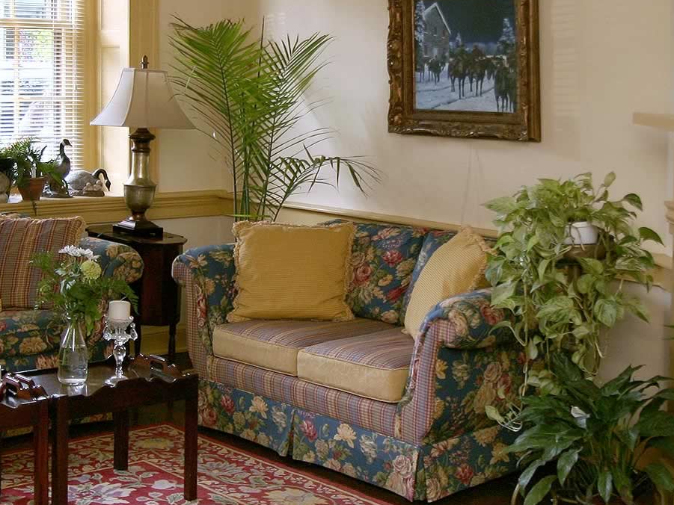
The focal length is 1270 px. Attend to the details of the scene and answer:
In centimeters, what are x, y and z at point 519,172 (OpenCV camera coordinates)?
(78, -34, 551)

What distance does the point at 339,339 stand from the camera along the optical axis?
5.11 m

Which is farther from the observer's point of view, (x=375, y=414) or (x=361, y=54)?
(x=361, y=54)

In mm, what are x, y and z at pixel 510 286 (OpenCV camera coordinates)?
(610, 120, 4529)

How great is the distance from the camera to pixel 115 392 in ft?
14.3

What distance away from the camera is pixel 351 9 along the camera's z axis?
20.4 ft

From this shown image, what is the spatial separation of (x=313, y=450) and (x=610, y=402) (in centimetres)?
121

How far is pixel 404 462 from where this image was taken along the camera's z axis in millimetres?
4606

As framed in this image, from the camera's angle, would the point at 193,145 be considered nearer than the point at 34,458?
No

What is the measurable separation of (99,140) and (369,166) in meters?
1.71

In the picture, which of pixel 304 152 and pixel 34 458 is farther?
pixel 304 152

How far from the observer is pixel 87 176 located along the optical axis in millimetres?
6792

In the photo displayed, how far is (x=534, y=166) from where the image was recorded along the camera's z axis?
5.45m

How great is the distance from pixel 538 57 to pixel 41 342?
2.40 m

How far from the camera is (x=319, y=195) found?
652 cm

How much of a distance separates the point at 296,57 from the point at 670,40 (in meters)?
2.16

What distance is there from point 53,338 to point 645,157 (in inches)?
98.8

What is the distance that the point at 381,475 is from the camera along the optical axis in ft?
15.4

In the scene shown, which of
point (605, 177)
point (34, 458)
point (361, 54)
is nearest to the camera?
point (34, 458)

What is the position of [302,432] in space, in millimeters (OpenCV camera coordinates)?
(-137, 713, 5020)

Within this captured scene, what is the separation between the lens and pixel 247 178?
253 inches

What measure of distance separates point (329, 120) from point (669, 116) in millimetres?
2411

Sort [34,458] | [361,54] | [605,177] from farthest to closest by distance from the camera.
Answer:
[361,54] → [605,177] → [34,458]
